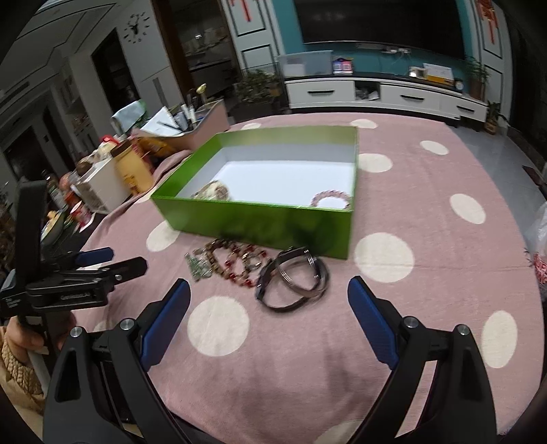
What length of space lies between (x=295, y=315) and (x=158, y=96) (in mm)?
3152

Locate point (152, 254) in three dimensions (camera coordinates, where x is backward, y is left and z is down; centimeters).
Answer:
(-29.4, 18.8, 5.2)

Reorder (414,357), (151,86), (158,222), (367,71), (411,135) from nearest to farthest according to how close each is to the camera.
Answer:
(414,357) → (158,222) → (411,135) → (367,71) → (151,86)

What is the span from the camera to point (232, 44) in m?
1.578

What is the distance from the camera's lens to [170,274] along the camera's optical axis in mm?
259

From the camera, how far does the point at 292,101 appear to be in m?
1.679

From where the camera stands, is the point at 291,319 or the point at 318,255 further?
the point at 318,255

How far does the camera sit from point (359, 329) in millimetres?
164

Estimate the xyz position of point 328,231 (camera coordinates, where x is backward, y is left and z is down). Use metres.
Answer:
(-0.196, -0.055, 0.009)

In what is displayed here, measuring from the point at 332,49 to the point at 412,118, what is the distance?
1.660m

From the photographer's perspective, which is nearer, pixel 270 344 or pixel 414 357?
pixel 414 357

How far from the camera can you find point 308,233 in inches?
8.21

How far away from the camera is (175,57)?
1.834 meters

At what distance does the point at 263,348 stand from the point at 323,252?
0.389 ft

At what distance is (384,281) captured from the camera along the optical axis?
7.49 inches

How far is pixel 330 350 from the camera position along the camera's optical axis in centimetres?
15.8

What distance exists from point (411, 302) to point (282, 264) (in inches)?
5.85

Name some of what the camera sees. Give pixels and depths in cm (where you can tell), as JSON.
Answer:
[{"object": "green box", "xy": [239, 222], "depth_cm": 23.6}, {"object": "green pendant", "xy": [197, 268], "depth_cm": 25.4}, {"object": "TV cabinet", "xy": [383, 94], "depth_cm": 135.8}, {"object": "pink bead bracelet", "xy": [331, 199]}, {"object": "cream watch", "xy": [214, 191], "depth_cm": 30.1}]
